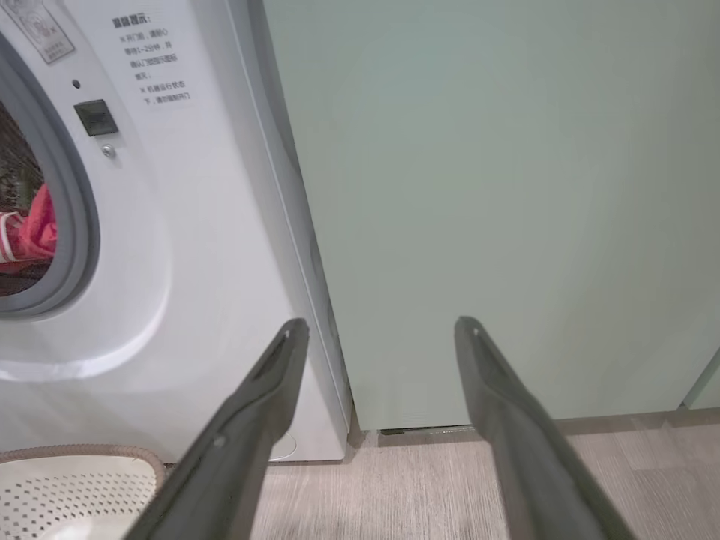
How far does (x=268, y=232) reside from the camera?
0.30 metres

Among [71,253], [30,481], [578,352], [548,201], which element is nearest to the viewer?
[548,201]

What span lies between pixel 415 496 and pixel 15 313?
1.745 feet

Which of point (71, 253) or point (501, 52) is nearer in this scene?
point (501, 52)

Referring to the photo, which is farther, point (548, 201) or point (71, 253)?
point (71, 253)

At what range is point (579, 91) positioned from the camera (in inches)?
9.62

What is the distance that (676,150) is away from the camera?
262 millimetres

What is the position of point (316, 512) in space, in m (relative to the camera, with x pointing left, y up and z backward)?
(0.061, -0.340, -0.489)

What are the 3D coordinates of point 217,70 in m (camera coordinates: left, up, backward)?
(0.087, 0.123, -0.240)

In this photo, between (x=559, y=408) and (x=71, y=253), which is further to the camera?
(x=559, y=408)

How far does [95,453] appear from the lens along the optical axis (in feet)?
1.45

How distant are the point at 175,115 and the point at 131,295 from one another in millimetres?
202

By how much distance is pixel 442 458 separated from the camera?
0.53 meters

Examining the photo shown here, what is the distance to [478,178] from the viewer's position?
28.1 centimetres

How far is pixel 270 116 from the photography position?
0.883 feet

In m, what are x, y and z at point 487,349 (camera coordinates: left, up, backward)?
(-0.032, -0.020, -0.090)

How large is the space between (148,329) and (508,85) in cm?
38.7

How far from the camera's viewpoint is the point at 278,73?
25.8 cm

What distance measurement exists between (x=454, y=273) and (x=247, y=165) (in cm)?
19.3

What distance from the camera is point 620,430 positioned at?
523 mm

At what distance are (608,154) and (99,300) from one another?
475mm

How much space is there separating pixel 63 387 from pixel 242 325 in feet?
0.87

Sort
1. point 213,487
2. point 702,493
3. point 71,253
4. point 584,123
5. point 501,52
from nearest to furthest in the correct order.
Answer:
point 213,487 < point 501,52 < point 584,123 < point 71,253 < point 702,493
